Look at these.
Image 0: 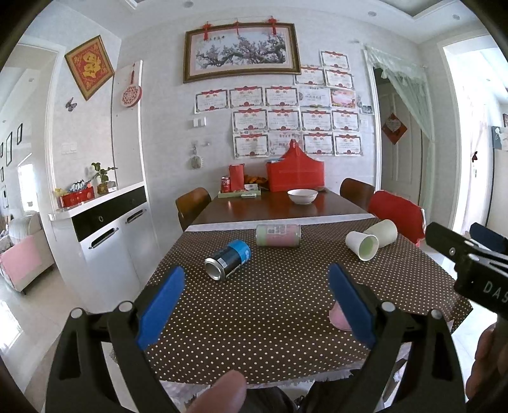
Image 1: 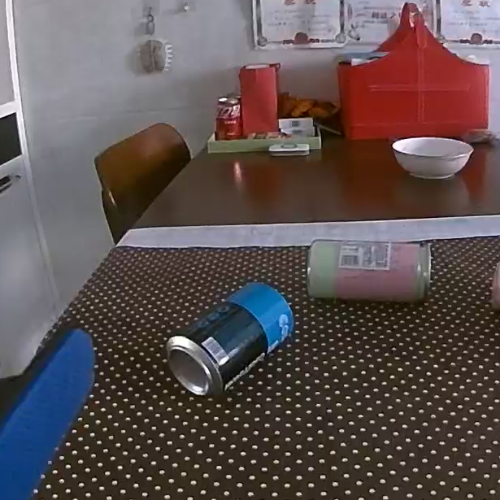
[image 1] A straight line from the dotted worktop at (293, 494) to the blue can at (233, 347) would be 14.2 centimetres long.
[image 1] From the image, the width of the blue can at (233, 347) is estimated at 6.6 centimetres.
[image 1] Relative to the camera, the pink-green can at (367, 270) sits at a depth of 54.2 centimetres.
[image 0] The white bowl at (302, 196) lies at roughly 102.1 centimetres from the camera.
